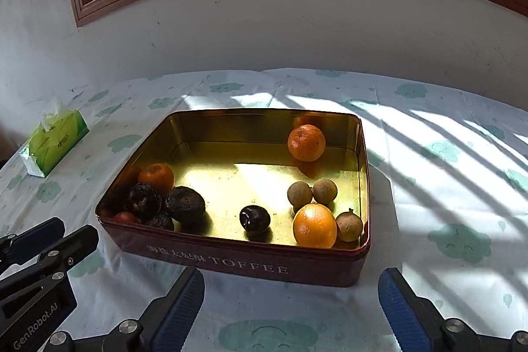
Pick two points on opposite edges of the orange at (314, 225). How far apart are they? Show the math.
True size ≈ 3.5 cm
Endpoints: (293, 225), (336, 225)
Size in the image = 336 − 293 = 43 px
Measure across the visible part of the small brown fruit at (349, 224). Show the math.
True size ≈ 2.5 cm
Endpoints: (348, 210), (351, 241)
Size in the image = √((351 − 348)² + (241 − 210)²) = 31 px
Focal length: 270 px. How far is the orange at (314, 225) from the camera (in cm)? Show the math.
Depth = focal length × true size / size in the image = 270 × 3.5 / 43 = 22.0 cm
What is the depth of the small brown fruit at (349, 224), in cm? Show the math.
Depth = focal length × true size / size in the image = 270 × 2.5 / 31 = 21.8 cm
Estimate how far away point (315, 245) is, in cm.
20.3
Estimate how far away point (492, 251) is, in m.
0.21
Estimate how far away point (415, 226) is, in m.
0.24
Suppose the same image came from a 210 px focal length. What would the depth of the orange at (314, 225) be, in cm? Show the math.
Depth = focal length × true size / size in the image = 210 × 3.5 / 43 = 17.1 cm
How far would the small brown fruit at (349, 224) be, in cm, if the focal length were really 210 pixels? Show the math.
Depth = focal length × true size / size in the image = 210 × 2.5 / 31 = 16.9 cm
